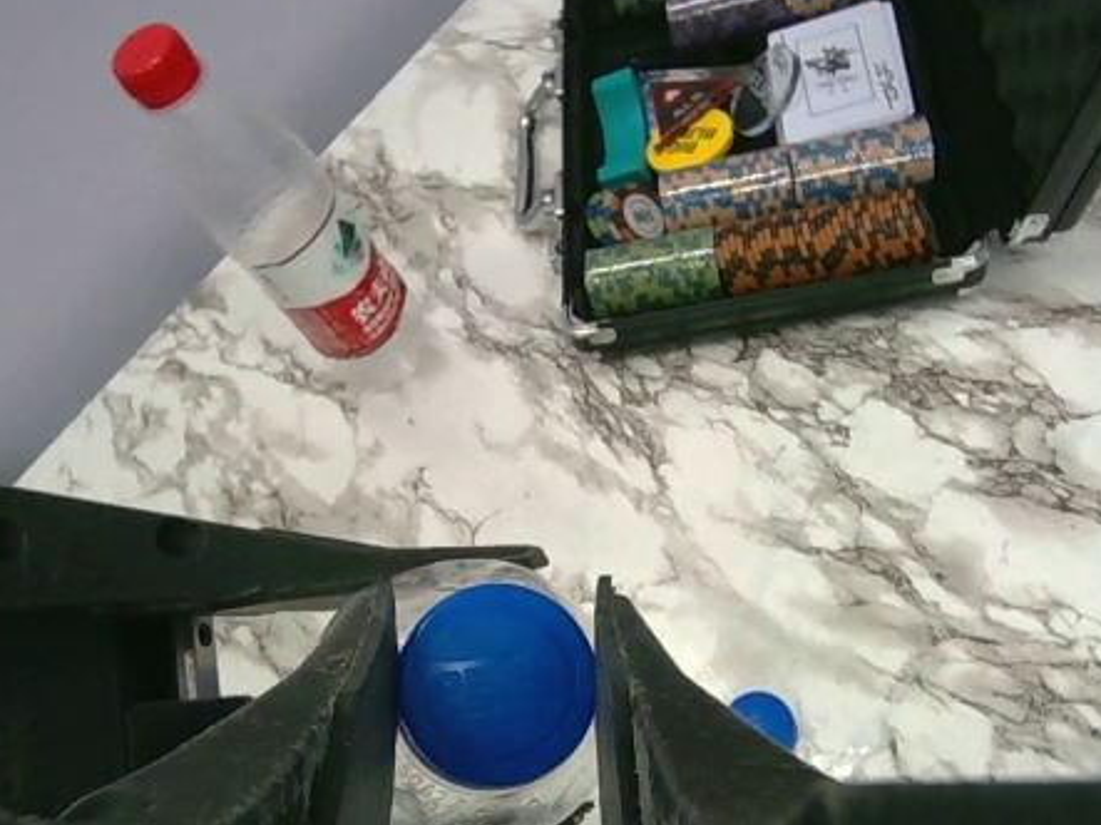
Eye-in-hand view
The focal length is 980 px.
Taking its longest dimension, the red-capped bottle measures about 18.6 cm.
The z-distance from the camera to the red-capped bottle is 43.1 cm.
The red-capped bottle has a width of 5.8 cm.
The 3D distance between the blue cap at (498, 662) and the yellow disc at (709, 137) comes to 47.3 cm.
